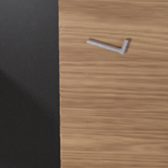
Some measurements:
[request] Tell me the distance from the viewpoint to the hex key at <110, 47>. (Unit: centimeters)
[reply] 35.0 cm
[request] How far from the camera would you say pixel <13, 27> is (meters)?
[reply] 1.050 m
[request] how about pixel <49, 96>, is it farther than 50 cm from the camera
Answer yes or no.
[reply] yes
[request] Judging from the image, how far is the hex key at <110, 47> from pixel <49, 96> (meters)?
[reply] 0.792 m
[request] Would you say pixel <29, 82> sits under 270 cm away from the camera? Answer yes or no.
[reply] yes
